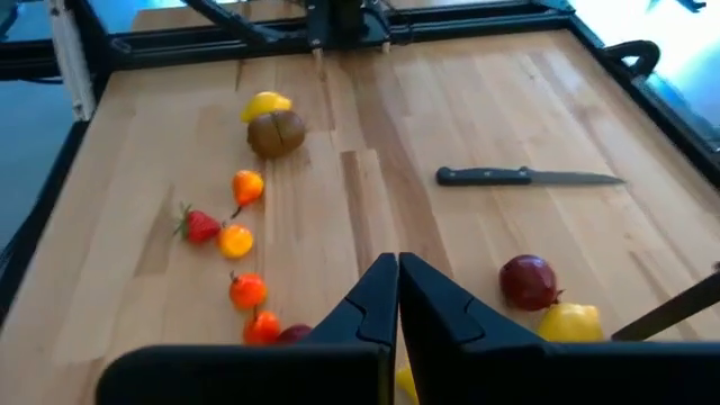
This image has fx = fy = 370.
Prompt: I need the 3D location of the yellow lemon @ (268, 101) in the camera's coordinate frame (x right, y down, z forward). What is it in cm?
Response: [-11.7, -12.0, 42.9]

